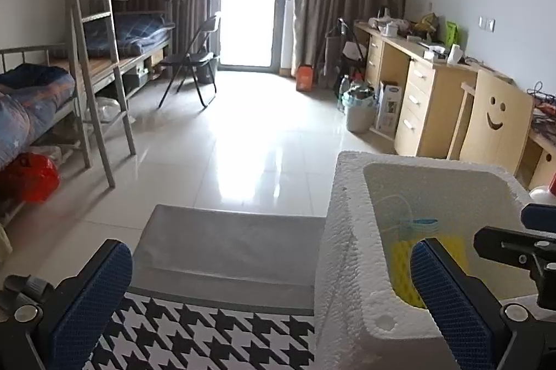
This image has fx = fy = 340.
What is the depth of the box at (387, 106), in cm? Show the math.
Real span ≈ 37.5 cm
Opposite edges: (384, 134), (391, 82)
Span in pixels = √((391 − 384)² + (134 − 82)²) = 52 px
Distance from the camera = focal length × real span / span in pixels = 340 × 37.5 / 52 = 245.2 cm
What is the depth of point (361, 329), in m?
0.128
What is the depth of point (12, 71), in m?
1.345
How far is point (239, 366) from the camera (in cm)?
23.4
